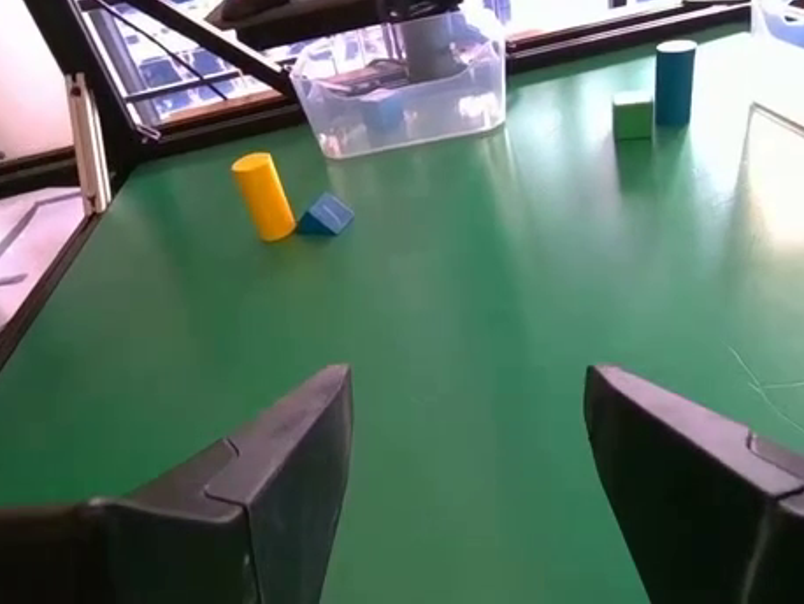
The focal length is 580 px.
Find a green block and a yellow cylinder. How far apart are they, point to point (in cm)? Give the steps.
Green block: at (631, 102), depth ≈ 46.8 cm
Yellow cylinder: at (253, 171), depth ≈ 41.7 cm
Offset across the image ≈ 30.0 cm
Depth offset = 46.8 − 41.7 = 5.1 cm
Straight-line distance = √(offset across the image² + depth offset²) = √(30.0² + 5.1²) = 30.4 cm
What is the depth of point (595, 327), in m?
0.311
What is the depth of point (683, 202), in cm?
39.4
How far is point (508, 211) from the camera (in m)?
0.425
